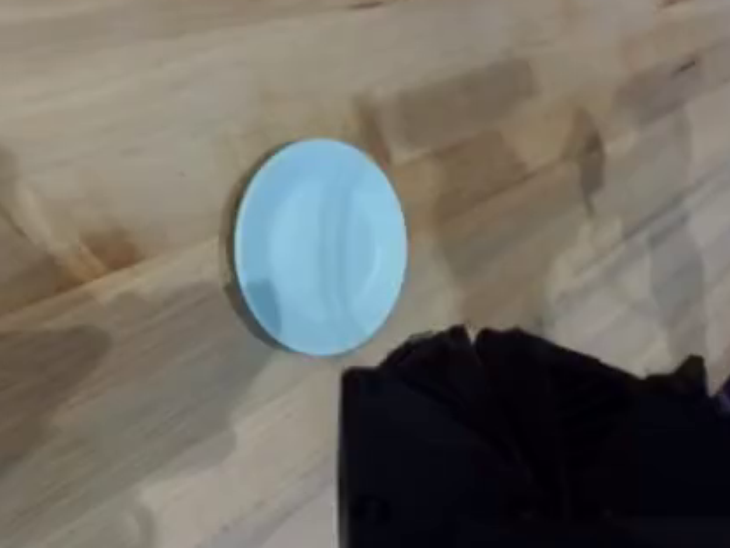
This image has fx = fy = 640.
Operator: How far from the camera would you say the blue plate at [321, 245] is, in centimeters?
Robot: Its depth is about 34.0 cm.
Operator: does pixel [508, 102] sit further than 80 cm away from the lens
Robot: No.
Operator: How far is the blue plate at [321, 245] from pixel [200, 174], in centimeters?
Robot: About 7.6 cm apart.
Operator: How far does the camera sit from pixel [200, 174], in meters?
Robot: 0.298 m, roughly.
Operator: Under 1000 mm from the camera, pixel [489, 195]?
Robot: Yes.
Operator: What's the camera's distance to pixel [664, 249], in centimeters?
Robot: About 61.7 cm from the camera.
